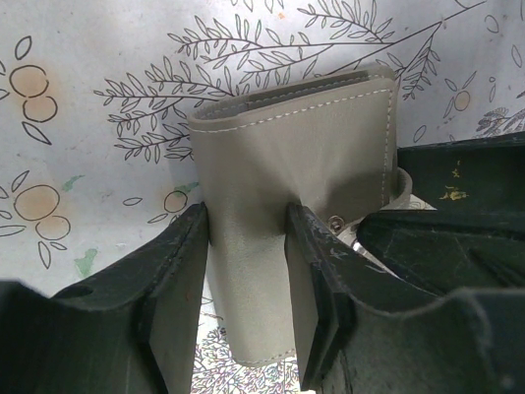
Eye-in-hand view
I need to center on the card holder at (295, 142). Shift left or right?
Right
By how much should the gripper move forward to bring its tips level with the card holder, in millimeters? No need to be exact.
11 mm
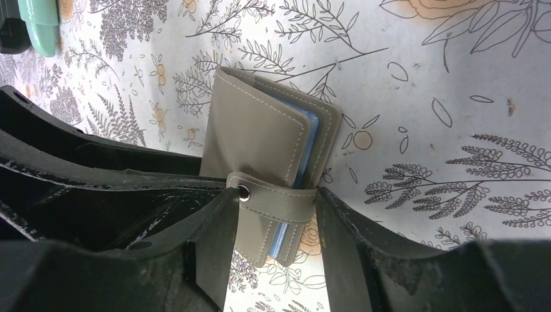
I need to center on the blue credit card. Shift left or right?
Right
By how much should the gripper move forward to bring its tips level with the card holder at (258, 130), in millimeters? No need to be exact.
23 mm
